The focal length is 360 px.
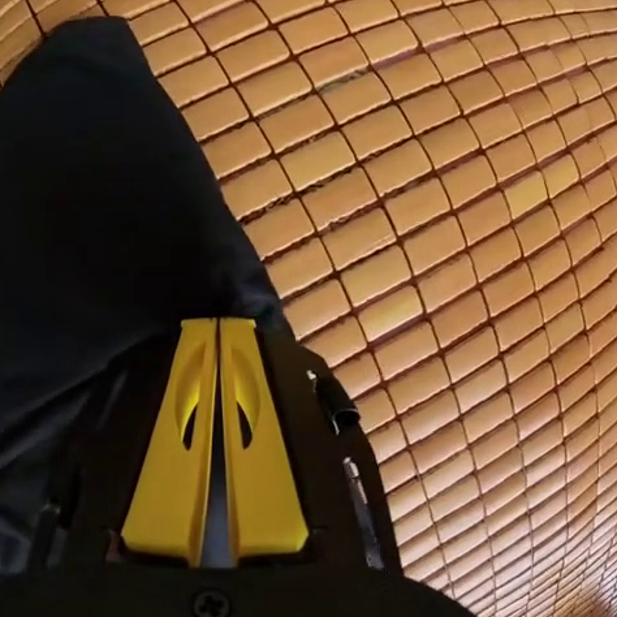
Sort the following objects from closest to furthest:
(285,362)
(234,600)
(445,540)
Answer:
1. (234,600)
2. (285,362)
3. (445,540)

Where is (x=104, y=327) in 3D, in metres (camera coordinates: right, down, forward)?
(-0.092, 0.008, 0.149)

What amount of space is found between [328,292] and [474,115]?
126mm

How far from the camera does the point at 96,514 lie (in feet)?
0.17

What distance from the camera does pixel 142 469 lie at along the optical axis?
0.06 m

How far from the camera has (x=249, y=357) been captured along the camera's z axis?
9.7cm

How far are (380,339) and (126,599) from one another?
0.513ft

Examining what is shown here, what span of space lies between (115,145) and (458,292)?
0.596 feet

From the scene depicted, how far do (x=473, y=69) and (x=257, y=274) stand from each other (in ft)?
0.55

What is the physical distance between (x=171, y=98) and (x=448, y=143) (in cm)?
13.9

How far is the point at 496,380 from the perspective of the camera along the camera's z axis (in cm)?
19.5

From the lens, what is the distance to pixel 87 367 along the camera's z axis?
0.490 ft

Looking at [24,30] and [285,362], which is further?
[24,30]

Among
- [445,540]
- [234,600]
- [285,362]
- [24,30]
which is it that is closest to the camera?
[234,600]

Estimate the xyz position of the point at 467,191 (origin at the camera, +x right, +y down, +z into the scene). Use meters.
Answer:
(0.084, -0.059, 0.179)

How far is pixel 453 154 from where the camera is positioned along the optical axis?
176 millimetres

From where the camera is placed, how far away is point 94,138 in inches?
5.48

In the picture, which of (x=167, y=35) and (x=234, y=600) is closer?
(x=234, y=600)

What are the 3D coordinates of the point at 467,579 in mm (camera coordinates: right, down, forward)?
(128, 188, 213)

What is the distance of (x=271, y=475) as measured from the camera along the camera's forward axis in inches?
2.72

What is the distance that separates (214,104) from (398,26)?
0.364ft

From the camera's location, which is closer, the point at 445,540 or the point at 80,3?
the point at 80,3

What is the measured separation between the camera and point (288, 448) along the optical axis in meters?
0.07
